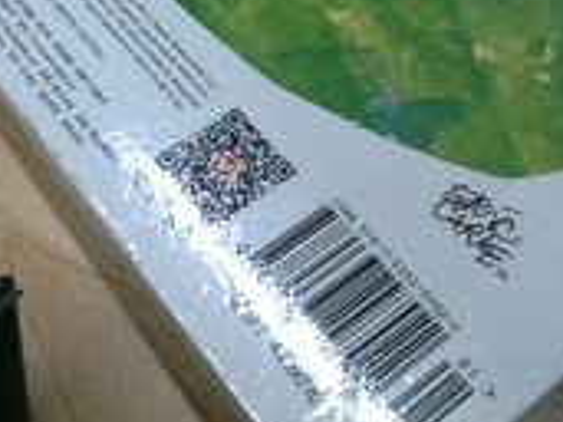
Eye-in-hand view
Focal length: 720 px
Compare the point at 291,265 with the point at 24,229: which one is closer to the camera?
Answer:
The point at 291,265.
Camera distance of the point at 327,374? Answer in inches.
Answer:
Roughly 3.3 in.
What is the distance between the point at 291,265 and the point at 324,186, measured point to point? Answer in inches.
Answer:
Roughly 0.5 in.
